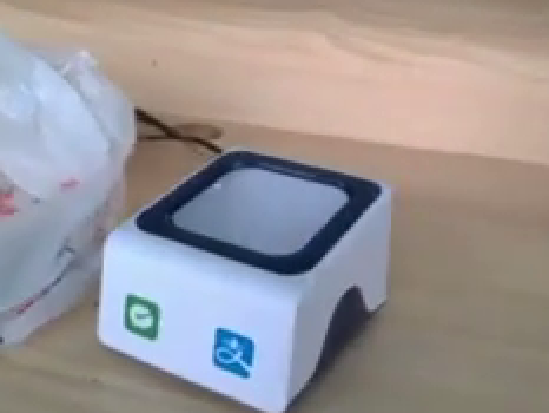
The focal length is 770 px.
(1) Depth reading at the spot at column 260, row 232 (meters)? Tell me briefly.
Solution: The spot at column 260, row 232 sits about 0.337 metres away.
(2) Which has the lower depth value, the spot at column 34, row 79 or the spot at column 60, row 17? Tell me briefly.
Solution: The spot at column 34, row 79 is the nearer one.
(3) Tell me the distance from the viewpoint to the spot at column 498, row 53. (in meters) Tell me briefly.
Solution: Close to 0.593 metres.
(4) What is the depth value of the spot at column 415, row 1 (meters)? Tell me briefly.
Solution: Close to 0.594 metres.
